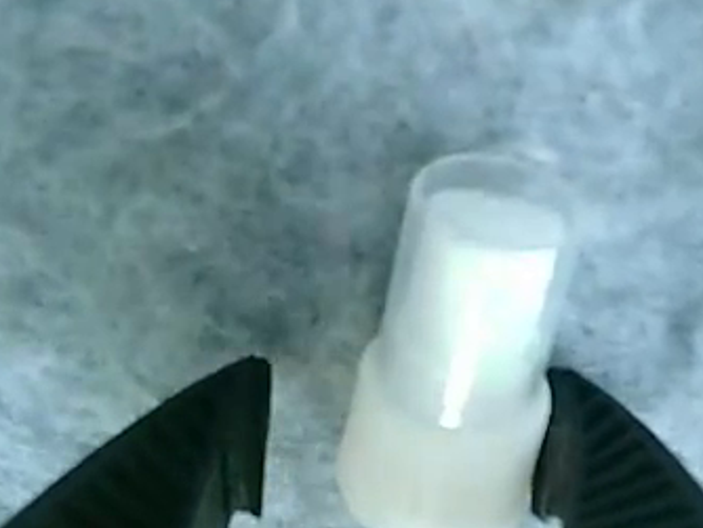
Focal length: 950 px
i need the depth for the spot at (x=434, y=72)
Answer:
4 inches
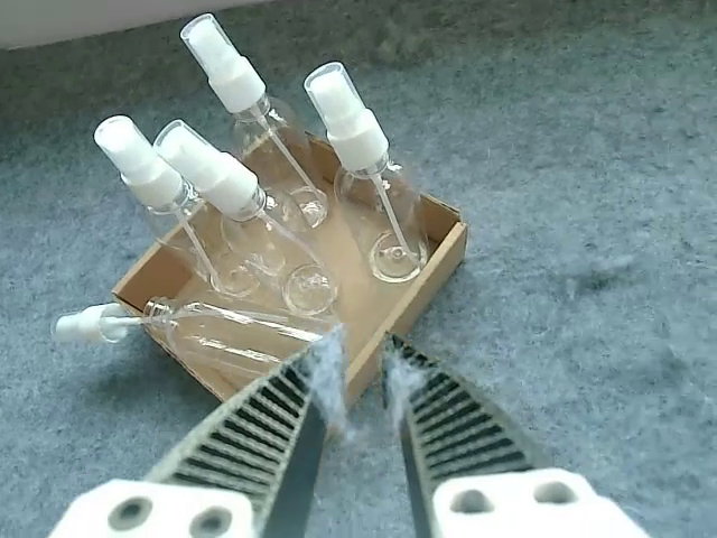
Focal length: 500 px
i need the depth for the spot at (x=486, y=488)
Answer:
3 inches
